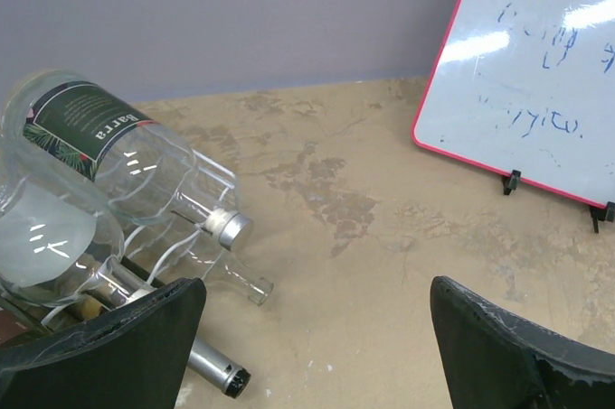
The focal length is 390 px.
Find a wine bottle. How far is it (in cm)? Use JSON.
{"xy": [114, 144], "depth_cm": 31.8}
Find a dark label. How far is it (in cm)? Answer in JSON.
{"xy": [80, 117], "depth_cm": 32.2}
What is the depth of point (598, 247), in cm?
59.2
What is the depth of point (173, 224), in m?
0.349
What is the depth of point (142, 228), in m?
0.349
